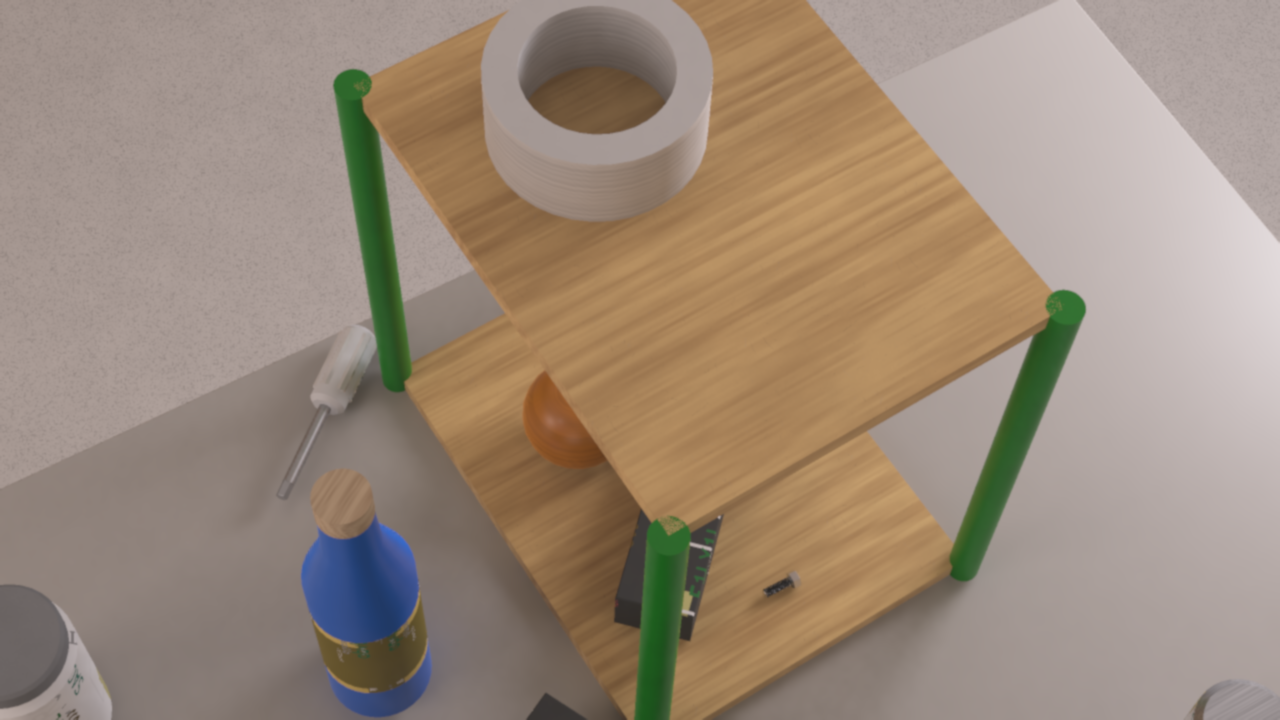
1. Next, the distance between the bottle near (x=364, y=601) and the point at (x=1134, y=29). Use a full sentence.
Between the bottle near (x=364, y=601) and the point at (x=1134, y=29), the distance is 6.1 ft.
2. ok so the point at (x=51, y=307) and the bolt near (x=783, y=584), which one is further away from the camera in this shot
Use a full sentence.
In terms of distance to the camera, between the point at (x=51, y=307) and the bolt near (x=783, y=584) the larger belongs to the point at (x=51, y=307).
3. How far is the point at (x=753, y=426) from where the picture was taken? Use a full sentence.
The depth of the point at (x=753, y=426) is 3.1 ft.
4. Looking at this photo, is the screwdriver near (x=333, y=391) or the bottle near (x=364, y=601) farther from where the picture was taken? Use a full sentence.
Depth comparison of the screwdriver near (x=333, y=391) and the bottle near (x=364, y=601): the farther is the screwdriver.
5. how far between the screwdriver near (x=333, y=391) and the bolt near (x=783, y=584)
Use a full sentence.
In the real scene, the screwdriver near (x=333, y=391) and the bolt near (x=783, y=584) are separated by 1.0 ft, point to point.
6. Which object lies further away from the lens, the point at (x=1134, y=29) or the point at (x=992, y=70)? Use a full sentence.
From the camera's viewpoint, the farther of the point at (x=1134, y=29) and the point at (x=992, y=70) is the point at (x=1134, y=29).
